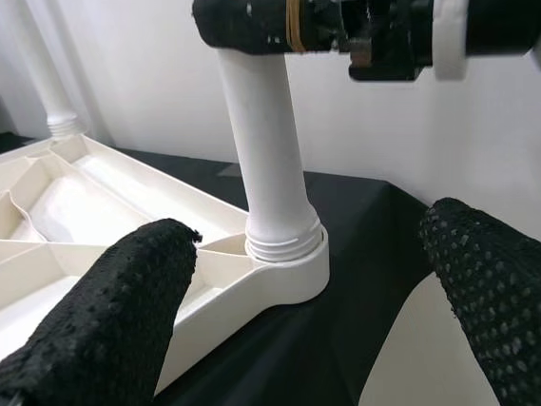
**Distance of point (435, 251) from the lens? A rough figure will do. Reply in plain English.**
It's 9 centimeters away.

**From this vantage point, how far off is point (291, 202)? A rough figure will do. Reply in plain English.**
Depth: 26 centimeters.

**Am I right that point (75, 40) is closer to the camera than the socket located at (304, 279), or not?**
nope

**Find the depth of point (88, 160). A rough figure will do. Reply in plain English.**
Roughly 56 centimeters.

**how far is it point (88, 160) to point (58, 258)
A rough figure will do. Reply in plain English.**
Roughly 28 centimeters in a straight line.

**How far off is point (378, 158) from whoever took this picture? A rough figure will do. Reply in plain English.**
Around 43 centimeters.

